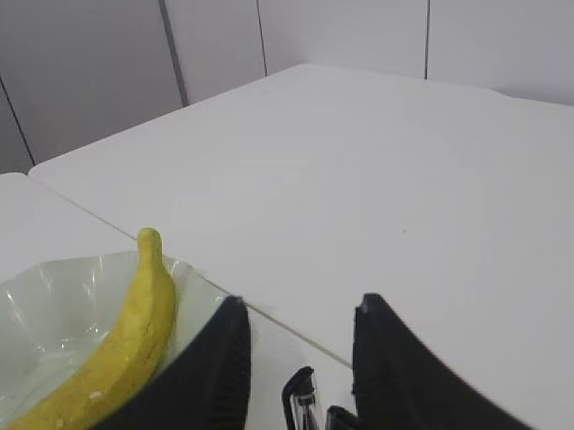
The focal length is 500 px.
| closer to fingertips, the banana at (108, 361) vs the plate at (27, 336) | The banana |
